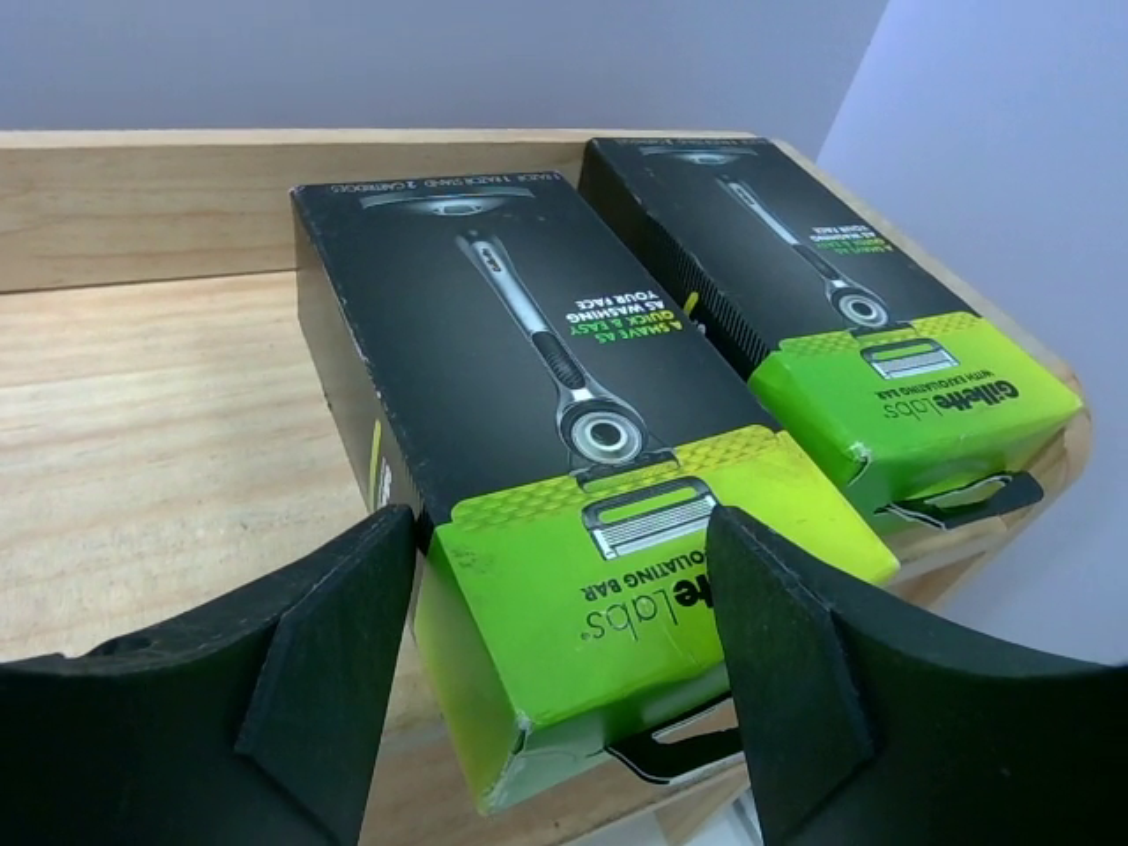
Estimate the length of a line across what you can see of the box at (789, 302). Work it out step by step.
Real size: about 20.7 cm
Endpoints: (596, 139), (1028, 505)
Size in pixels = sqrt((1028 - 596)^2 + (505 - 139)^2) = 566 px
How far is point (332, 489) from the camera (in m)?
0.209
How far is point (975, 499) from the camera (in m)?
0.209
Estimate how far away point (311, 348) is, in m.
0.233
